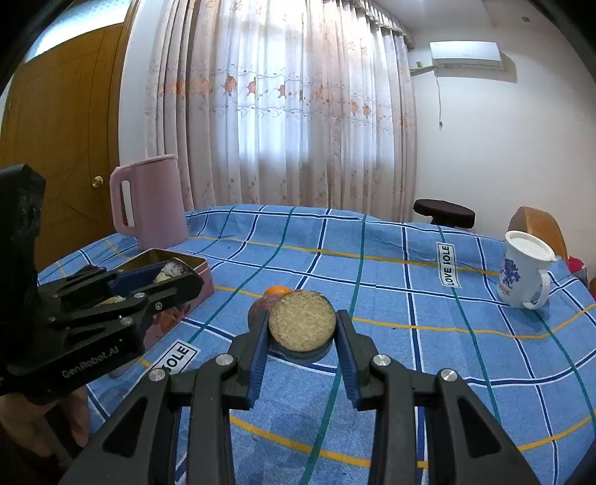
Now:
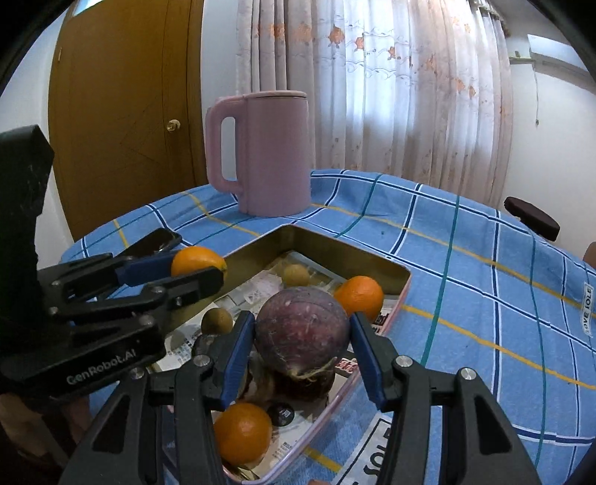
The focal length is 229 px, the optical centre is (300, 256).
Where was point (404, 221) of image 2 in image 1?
[247, 236]
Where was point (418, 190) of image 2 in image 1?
[260, 210]
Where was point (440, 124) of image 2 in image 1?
[334, 147]
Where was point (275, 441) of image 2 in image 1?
hidden
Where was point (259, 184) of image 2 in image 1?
[147, 227]
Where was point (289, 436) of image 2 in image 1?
hidden
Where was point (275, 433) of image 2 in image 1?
hidden
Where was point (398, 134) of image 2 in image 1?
[292, 164]
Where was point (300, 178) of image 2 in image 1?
[174, 218]
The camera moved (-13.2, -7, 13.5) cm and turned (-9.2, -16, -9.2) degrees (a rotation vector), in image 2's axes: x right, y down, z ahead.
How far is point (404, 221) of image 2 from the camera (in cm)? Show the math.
Match in image 1: (247, 236)
Lens distortion: too large to triangulate
Depth ~ 33.8 cm
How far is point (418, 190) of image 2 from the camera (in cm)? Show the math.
Match in image 1: (260, 210)
Lens distortion: too large to triangulate
Depth ~ 34.8 cm
